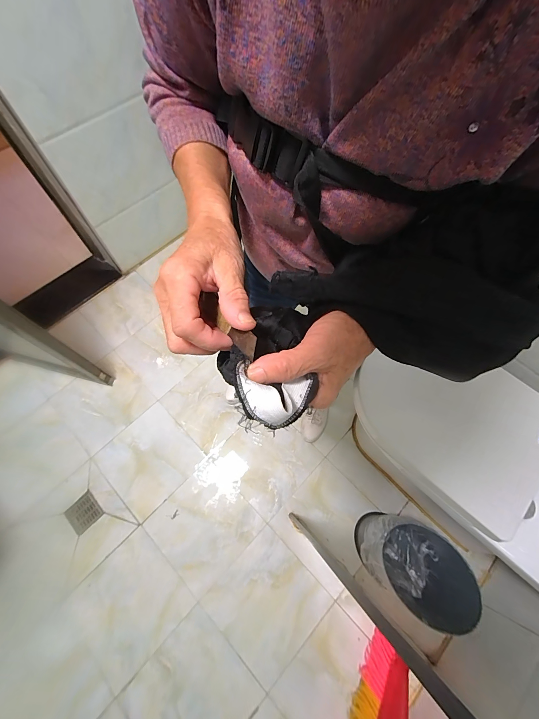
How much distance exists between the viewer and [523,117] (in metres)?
0.150

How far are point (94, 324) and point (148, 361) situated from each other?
28.5 cm

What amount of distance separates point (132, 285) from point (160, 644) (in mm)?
1257

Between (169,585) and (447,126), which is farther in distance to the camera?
(169,585)

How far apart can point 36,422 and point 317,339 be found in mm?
1280

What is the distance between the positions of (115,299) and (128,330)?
160 mm

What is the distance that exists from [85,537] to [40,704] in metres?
0.375

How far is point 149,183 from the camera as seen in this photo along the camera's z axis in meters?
1.080

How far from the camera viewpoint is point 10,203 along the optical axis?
1459mm

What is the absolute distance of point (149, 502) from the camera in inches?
38.25

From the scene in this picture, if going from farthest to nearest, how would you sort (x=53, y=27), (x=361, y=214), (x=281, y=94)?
(x=53, y=27) → (x=361, y=214) → (x=281, y=94)

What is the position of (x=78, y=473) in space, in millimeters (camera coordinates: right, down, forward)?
(-673, 402, 1028)

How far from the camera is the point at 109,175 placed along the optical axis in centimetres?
98.3

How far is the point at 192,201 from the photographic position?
249 millimetres

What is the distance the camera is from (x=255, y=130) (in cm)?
24.0

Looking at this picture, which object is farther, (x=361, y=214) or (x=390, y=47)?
(x=361, y=214)

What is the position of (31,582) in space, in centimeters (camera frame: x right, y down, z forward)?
(-70.5, 66.2, 86.5)

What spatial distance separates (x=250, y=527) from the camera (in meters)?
0.955

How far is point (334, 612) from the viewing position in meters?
0.863

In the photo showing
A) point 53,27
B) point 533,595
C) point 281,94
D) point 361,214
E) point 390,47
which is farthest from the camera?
point 533,595

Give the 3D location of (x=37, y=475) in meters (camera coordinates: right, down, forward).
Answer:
(-0.800, 0.398, 1.006)

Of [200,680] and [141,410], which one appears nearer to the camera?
[200,680]

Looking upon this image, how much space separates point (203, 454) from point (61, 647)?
626 millimetres
